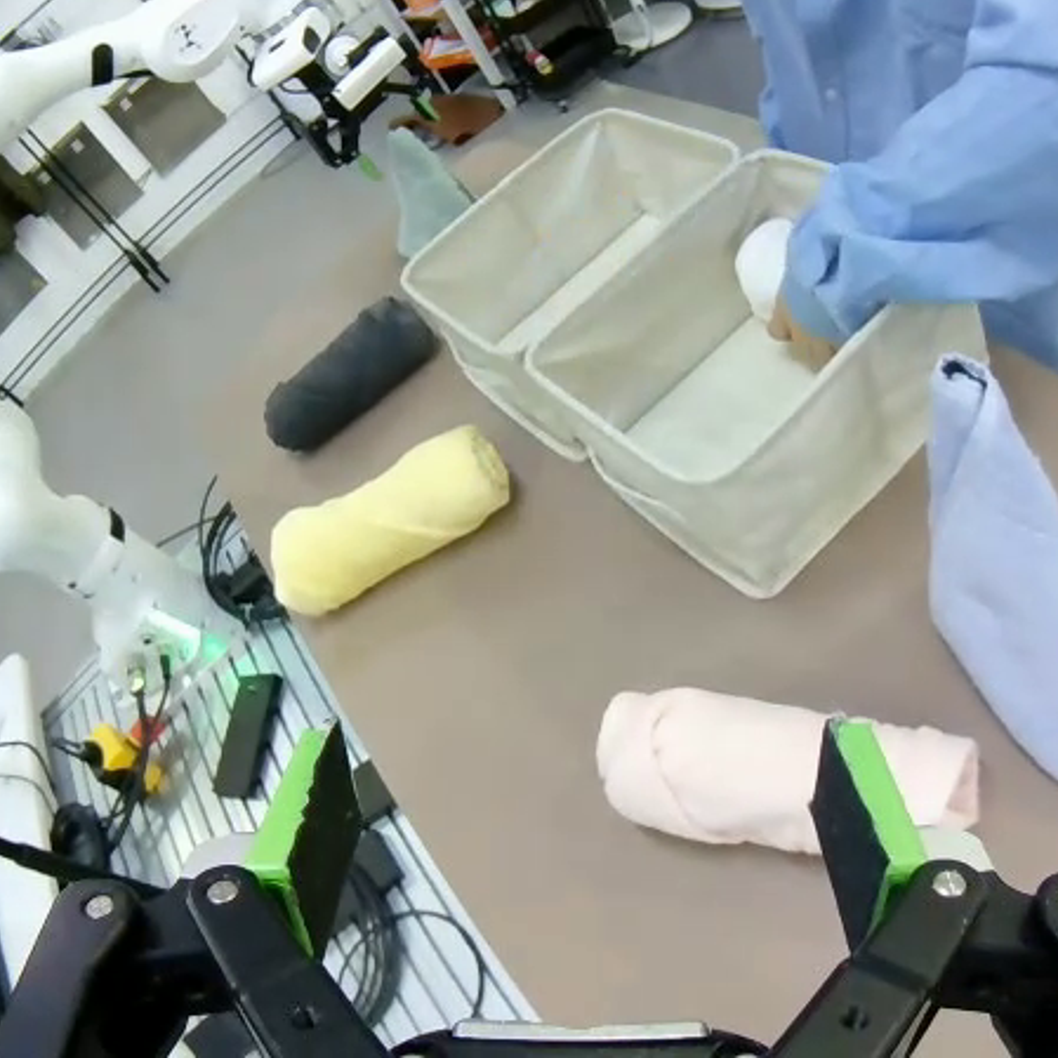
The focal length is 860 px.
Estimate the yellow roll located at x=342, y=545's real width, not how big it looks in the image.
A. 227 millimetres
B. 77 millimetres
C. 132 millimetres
B
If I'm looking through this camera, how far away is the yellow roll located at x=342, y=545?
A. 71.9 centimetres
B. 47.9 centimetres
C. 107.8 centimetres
A
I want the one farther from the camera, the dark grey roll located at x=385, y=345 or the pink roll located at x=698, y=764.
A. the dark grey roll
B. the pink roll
A
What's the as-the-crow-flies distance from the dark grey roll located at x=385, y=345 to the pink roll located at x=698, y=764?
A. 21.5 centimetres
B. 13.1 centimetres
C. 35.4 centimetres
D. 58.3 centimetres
D
